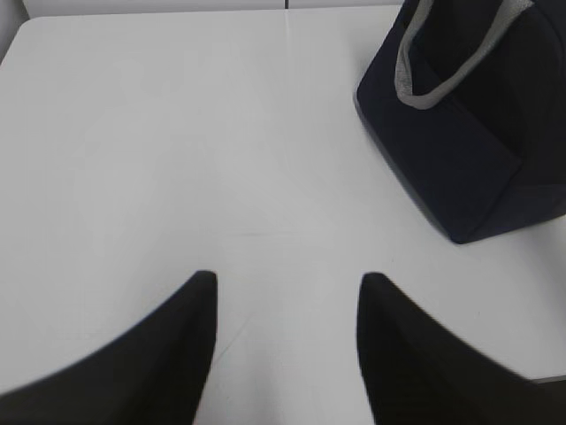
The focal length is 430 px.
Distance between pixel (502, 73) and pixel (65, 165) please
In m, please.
0.434m
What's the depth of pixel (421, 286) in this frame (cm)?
39.6cm
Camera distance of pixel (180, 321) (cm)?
8.6cm
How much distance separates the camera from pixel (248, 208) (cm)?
45.1cm
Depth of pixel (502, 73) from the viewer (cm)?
33.0cm
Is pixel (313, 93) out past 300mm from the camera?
yes
